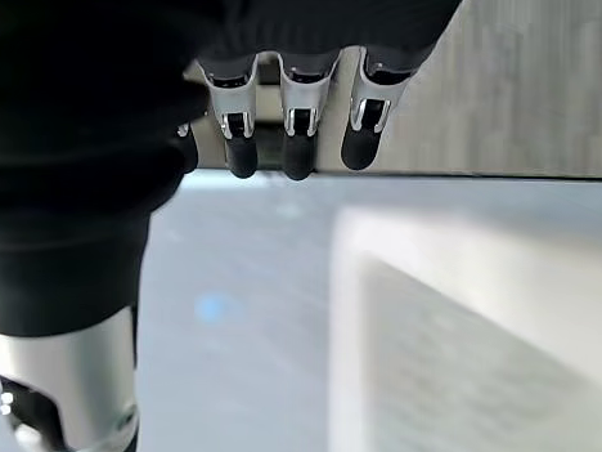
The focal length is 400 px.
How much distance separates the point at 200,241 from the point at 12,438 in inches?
13.12

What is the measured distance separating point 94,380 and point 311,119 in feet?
0.49

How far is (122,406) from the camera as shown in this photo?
0.10 meters

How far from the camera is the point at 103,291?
0.06 metres

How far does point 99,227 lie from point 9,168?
13mm

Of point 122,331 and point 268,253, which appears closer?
point 122,331

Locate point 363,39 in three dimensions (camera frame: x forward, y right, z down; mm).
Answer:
(81, 11, -34)

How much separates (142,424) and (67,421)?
41.3 centimetres

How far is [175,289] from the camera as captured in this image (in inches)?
17.74

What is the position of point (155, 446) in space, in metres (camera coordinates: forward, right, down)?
(0.434, -0.168, 0.254)

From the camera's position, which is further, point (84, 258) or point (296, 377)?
point (296, 377)

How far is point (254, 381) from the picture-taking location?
44.7 cm

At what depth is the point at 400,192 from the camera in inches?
18.83

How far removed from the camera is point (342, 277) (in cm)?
46.4

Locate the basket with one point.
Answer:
(510, 380)

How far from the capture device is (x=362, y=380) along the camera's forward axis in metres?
0.45

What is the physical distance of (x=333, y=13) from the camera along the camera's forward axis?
0.255ft
